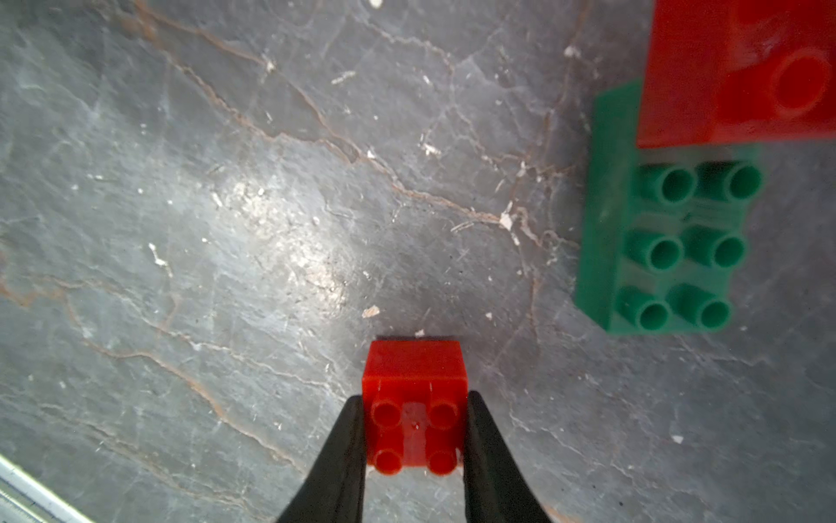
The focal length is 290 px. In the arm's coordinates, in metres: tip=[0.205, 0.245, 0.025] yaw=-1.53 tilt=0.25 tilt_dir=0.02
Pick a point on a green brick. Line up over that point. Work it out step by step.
Green brick: pixel (634, 253)
Spot straight below the gripper: (413, 421)
Error right in the picture: about 0.058 m
Error up in the picture: about 0.054 m
Picture right, in the arm's axes = (cos(yaw), sin(yaw)) = (cos(-1.53), sin(-1.53)) = (0.041, -0.999)
Picture up, in the arm's axes = (-sin(yaw), cos(yaw)) = (0.999, 0.041)
Move = error right * picture right + error up * picture up = 0.058 * (0.041, -0.999) + 0.054 * (0.999, 0.041) = (0.056, -0.056) m
New position = tip + move = (0.205, 0.245) + (0.056, -0.056) = (0.261, 0.189) m
Length of the move = sqrt(0.056^2 + (-0.056)^2) = 0.079 m
Lined up before moving (within 0.02 m)? 0.079 >= 0.02, so no
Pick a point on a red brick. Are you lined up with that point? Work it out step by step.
Red brick: pixel (414, 366)
Spot straight below the gripper: (413, 421)
Error right in the picture: about 0.000 m
Error up in the picture: about 0.019 m
Picture right, in the arm's axes = (cos(yaw), sin(yaw)) = (cos(-1.53), sin(-1.53)) = (0.041, -0.999)
Picture up, in the arm's axes = (-sin(yaw), cos(yaw)) = (0.999, 0.041)
Move = error right * picture right + error up * picture up = 0.000 * (0.041, -0.999) + 0.019 * (0.999, 0.041) = (0.019, 0.001) m
New position = tip + move = (0.205, 0.245) + (0.019, 0.001) = (0.224, 0.246) m
Length of the move = sqrt(0.019^2 + 0.001^2) = 0.019 m
Lined up (within 0.02 m)? 0.019 < 0.02, so yes
